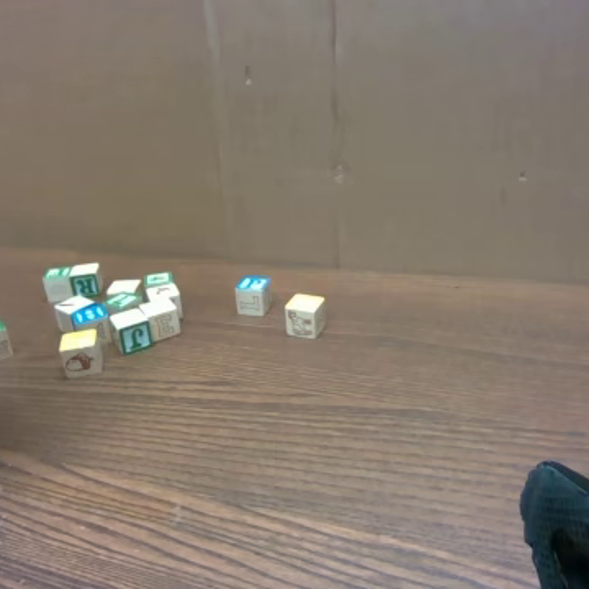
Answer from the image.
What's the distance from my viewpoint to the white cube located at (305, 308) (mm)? 492 mm.
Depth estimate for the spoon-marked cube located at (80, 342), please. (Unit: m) I'd say 0.466 m.
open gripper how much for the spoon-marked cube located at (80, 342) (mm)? Close to 34 mm.
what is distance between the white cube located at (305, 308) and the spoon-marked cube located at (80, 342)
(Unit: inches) Straight line: 8.0 in.
